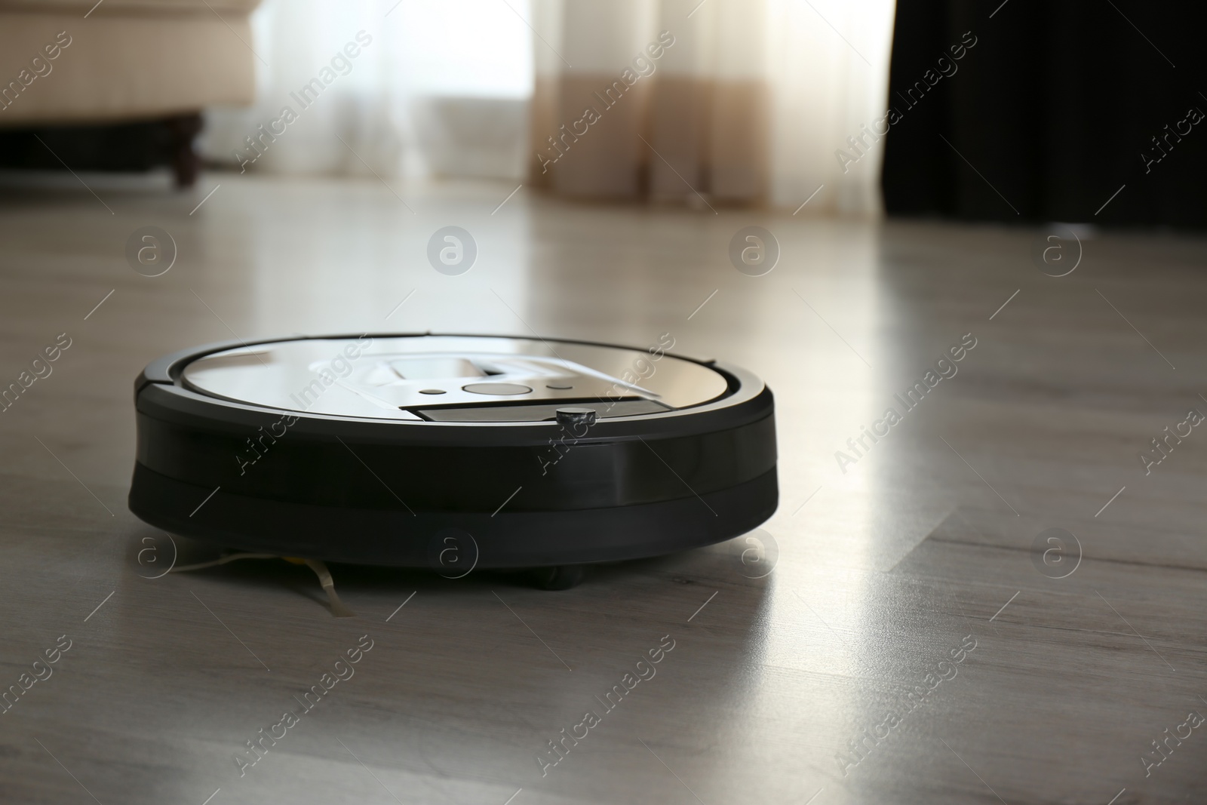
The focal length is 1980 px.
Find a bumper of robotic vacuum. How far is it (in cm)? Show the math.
Location: (462, 526)
Edges: (134, 512), (762, 521)
Apparent span = sqrt((762 - 134)**2 + (521 - 512)**2) = 628 px
True span ~ 31.8 cm
Distance = focal length * true span / apparent span = 1980 * 31.8 / 628 = 100.3 cm
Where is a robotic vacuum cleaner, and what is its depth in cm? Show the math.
Location: (453, 449)
Edges: (139, 444), (772, 459)
Apparent span = sqrt((772 - 139)**2 + (459 - 444)**2) = 633 px
True span ~ 32.6 cm
Distance = focal length * true span / apparent span = 1980 * 32.6 / 633 = 102.0 cm
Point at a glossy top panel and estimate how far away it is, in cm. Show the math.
Location: (446, 374)
Edges: (186, 374), (727, 384)
Apparent span = sqrt((727 - 186)**2 + (384 - 374)**2) = 541 px
True span ~ 30.9 cm
Distance = focal length * true span / apparent span = 1980 * 30.9 / 541 = 113.1 cm
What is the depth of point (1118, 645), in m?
0.992
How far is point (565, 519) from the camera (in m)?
1.001
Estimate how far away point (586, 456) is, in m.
1.001
